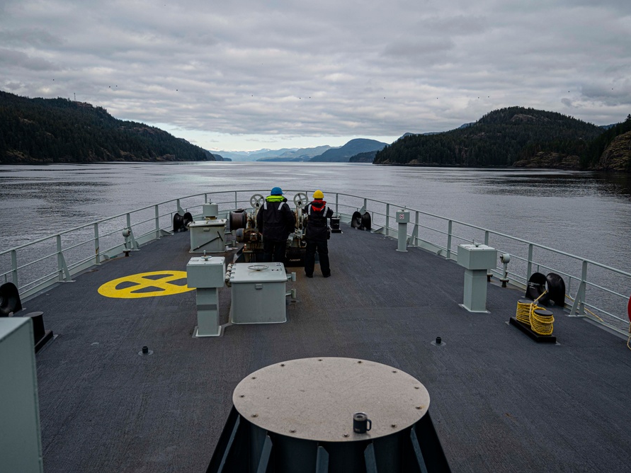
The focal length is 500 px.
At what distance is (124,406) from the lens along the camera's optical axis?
4727 millimetres

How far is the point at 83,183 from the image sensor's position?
7805 cm

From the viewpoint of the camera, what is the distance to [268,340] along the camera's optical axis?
254 inches

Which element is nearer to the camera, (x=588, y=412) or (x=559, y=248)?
(x=588, y=412)

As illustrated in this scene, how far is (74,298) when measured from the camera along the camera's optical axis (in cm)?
857

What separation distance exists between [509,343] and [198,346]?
396cm

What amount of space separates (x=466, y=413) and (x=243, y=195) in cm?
6796

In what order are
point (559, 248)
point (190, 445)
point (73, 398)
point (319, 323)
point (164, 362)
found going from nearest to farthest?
point (190, 445), point (73, 398), point (164, 362), point (319, 323), point (559, 248)

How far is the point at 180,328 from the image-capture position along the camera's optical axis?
22.9 ft

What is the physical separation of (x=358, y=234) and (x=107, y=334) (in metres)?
9.97

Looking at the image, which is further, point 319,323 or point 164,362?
point 319,323

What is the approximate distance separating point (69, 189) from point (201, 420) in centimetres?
6938

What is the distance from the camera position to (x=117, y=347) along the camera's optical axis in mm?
6282

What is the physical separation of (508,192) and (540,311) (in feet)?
212

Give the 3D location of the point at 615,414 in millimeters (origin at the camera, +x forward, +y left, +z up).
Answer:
(4592, -2759, -1637)

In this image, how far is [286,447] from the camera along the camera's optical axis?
8.80 feet

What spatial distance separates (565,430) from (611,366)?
6.20ft

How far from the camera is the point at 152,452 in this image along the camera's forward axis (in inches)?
157

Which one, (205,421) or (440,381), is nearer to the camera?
(205,421)

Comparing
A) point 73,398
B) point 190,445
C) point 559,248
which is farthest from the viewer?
point 559,248

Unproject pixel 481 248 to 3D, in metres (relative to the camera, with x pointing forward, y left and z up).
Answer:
(7.39, -2.45, -0.17)

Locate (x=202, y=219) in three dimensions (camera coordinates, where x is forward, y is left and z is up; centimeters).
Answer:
(1564, 351, 54)

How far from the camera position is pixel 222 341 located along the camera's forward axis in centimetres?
643
